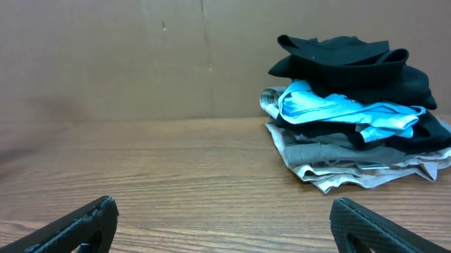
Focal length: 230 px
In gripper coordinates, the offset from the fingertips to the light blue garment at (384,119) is 8.8 inches right, 2.1 inches down and 8.7 inches forward.
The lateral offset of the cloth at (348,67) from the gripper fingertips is 6.3 inches right.
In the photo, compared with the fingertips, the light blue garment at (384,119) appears higher.
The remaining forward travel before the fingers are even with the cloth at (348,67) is 9.0 inches.
